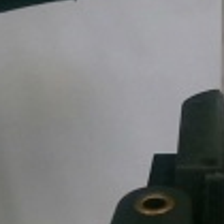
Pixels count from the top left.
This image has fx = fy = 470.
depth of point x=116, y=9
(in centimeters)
~42.0 cm
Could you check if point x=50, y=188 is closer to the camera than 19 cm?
no
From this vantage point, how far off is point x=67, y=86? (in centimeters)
~35.9 cm
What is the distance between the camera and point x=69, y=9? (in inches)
~16.7 in
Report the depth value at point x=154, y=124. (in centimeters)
~32.6 cm
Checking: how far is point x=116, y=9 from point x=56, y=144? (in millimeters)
~155 mm
